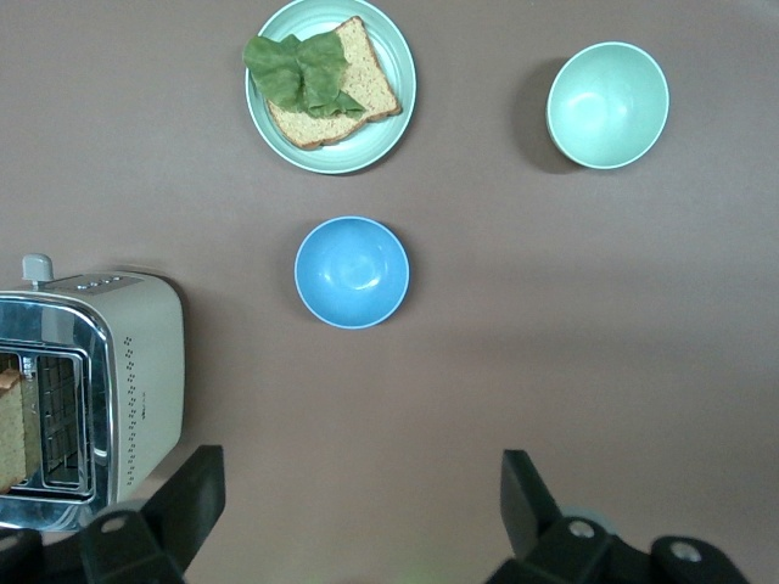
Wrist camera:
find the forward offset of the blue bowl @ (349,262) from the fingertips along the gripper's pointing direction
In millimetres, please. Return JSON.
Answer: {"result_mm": 441}
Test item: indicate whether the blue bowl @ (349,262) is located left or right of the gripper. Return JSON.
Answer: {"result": "left"}
